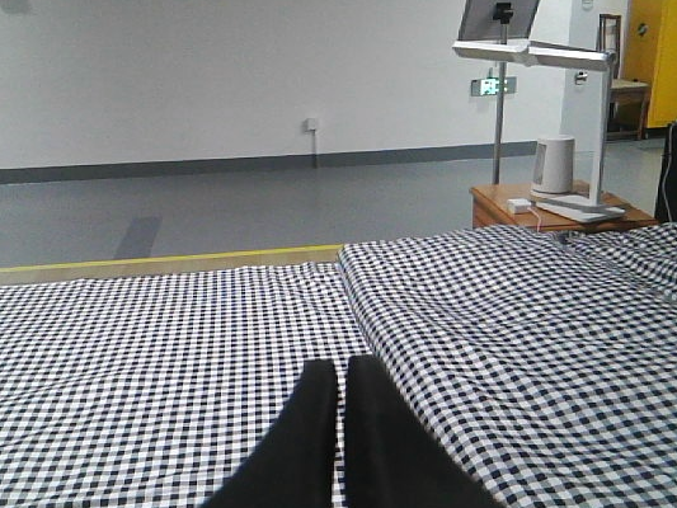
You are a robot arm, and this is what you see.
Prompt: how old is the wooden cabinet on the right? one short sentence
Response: Can't tell its age from a photo.

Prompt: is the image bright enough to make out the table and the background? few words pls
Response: Yes, bright enough

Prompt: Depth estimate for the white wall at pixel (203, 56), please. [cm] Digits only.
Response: 417.1

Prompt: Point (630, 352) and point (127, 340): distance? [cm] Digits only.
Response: 84.7

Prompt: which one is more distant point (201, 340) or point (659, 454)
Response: point (201, 340)

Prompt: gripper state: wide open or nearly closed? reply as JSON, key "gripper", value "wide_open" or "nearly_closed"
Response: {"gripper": "nearly_closed"}

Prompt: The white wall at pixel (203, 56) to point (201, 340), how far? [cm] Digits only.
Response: 341.3

